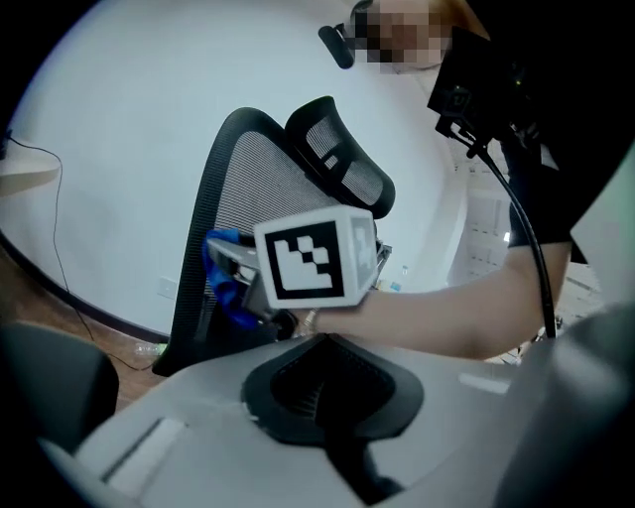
Prompt: I need to know which of the spot at pixel (362, 184) and the spot at pixel (287, 151) is farther from the camera.
Response: The spot at pixel (362, 184).

Prompt: Depth estimate for the spot at pixel (358, 196), please. In metres, please. Roughly is fine.
Response: 0.38 m.

Prompt: I'd like the distance from the camera to the spot at pixel (216, 157). In metres, please. Roughly is fine.
Response: 0.18 m.

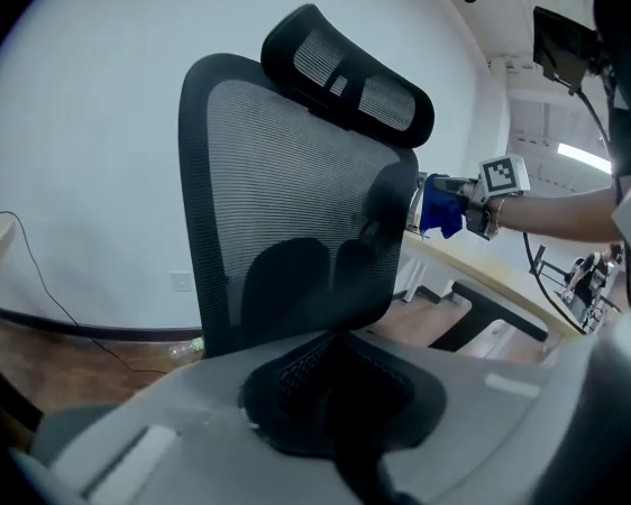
Prompt: I need to know which of the spot at pixel (412, 246) and the spot at pixel (244, 127) is farther from the camera.
Response: The spot at pixel (412, 246).

Prompt: Depth estimate for the spot at pixel (408, 101), please. In metres, please. Roughly is fine.
Response: 0.23 m.

Prompt: I'd like the distance from the camera to the spot at pixel (195, 339). In metres, please. Roughly is fine.
Response: 0.69 m.

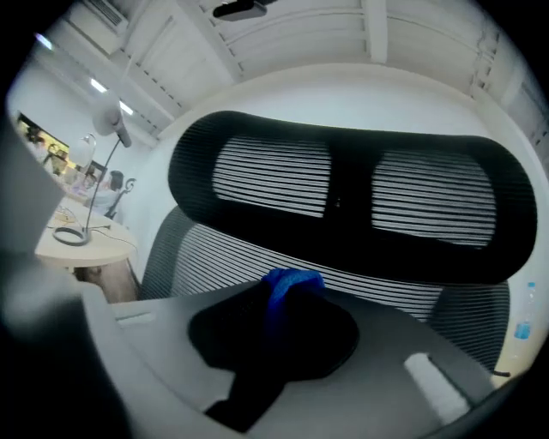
Prompt: I need to know which of the spot at pixel (226, 106) and the spot at pixel (180, 117) is farther from the camera.
Response: The spot at pixel (180, 117).

Prompt: Depth estimate for the spot at pixel (163, 182), please. In metres, please. Roughly is fine.
Response: 1.20 m.

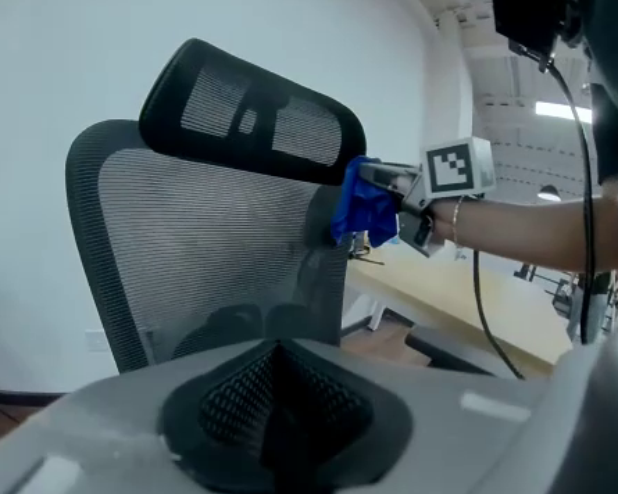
Prompt: I need to know which of the spot at pixel (335, 296) and the spot at pixel (129, 319) is farther from the camera.
Response: The spot at pixel (335, 296).

Prompt: Depth estimate for the spot at pixel (395, 135), please. In metres, please. Roughly is fine.
Response: 1.14 m.

